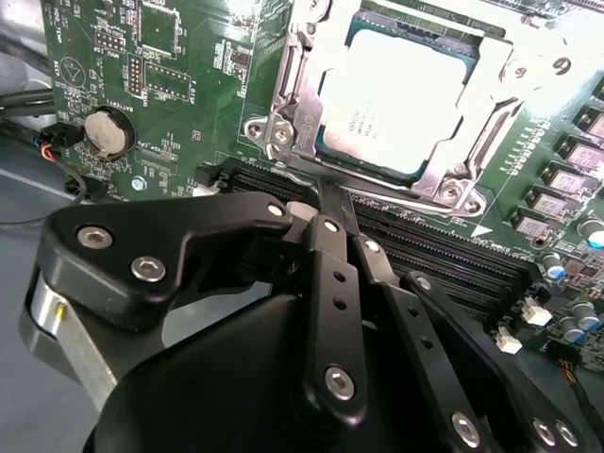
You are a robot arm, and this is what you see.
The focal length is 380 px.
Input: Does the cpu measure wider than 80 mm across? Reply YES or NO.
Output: NO
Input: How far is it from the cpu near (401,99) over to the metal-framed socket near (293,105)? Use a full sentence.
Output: The cpu and the metal-framed socket are 39 mm apart.
